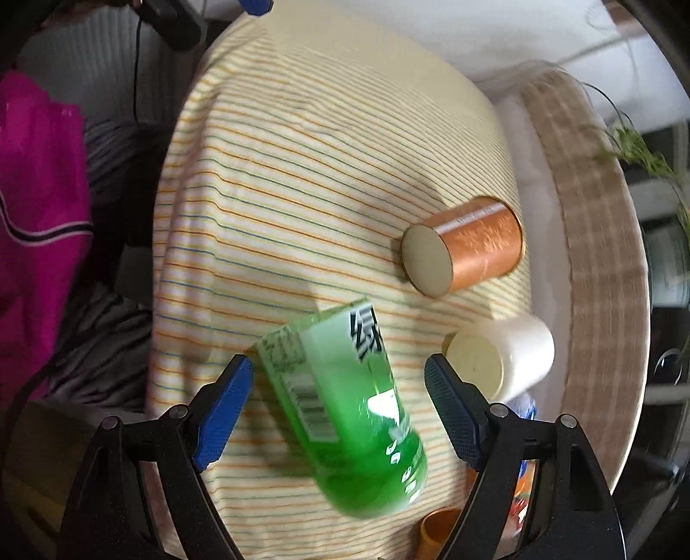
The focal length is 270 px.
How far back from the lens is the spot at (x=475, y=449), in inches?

2.4

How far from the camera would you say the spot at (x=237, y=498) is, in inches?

4.6

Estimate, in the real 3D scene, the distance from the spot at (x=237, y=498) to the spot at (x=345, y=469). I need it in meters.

0.085

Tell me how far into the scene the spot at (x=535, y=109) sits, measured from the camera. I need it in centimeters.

30.4

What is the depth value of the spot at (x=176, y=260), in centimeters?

12.1

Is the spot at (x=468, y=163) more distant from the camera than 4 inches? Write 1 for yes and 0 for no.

1

